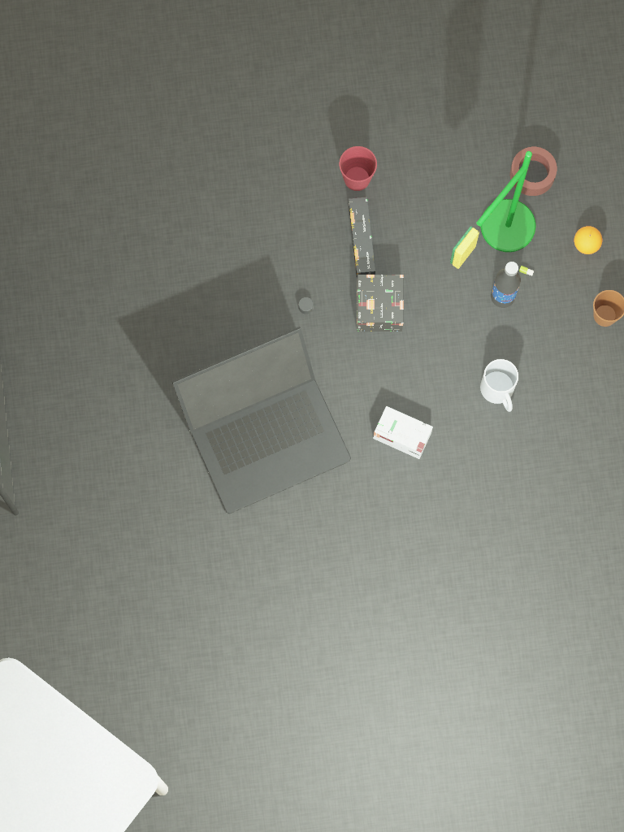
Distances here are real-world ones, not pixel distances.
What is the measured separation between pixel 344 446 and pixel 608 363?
2.225 ft

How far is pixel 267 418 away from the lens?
205.43 inches

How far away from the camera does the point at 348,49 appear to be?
5454mm

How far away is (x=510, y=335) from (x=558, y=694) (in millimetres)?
876

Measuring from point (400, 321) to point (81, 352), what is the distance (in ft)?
2.558

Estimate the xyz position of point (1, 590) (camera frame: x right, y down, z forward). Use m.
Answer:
(-0.736, 0.413, 5.130)

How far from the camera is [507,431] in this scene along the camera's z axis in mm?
5226

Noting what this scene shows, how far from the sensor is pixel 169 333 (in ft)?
17.319

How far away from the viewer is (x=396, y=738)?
5.053m

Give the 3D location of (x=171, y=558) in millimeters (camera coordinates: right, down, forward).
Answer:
(-333, 339, 5149)

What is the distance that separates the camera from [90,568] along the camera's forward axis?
5.143 meters

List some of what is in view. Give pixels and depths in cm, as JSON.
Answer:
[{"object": "box", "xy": [379, 303], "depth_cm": 521.3}, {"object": "cup", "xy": [357, 167], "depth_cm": 537.6}]

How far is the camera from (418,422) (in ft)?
16.912

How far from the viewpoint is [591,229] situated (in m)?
5.284

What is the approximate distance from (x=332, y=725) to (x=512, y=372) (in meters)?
0.944
